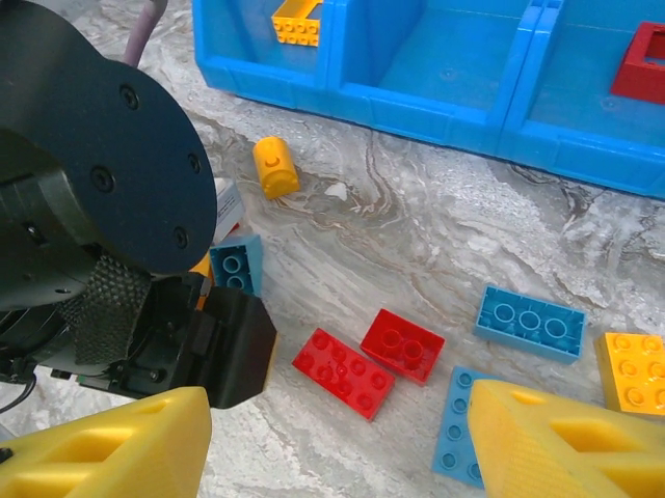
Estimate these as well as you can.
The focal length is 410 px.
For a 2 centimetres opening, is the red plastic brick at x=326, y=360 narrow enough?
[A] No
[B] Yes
A

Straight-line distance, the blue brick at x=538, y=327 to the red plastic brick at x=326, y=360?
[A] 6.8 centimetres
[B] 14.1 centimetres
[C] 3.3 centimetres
B

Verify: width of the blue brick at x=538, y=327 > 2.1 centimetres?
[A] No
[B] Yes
B

